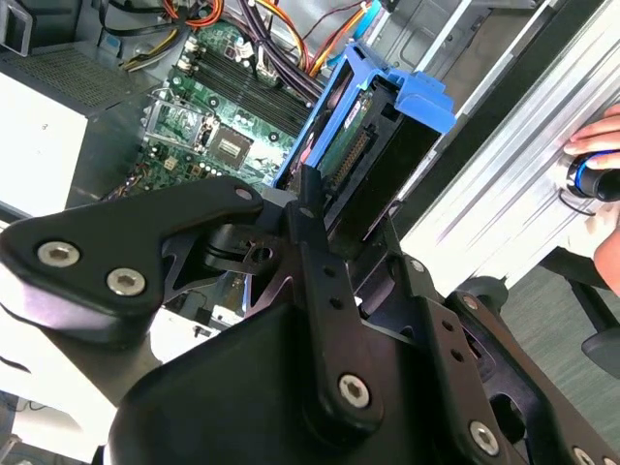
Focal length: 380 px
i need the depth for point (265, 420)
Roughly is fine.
About 6 cm
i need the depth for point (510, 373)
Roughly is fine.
About 10 cm
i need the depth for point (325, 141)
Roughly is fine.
About 15 cm
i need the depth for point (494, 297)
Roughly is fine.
About 54 cm
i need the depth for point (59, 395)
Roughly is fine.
About 7 cm
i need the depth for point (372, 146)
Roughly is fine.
About 13 cm
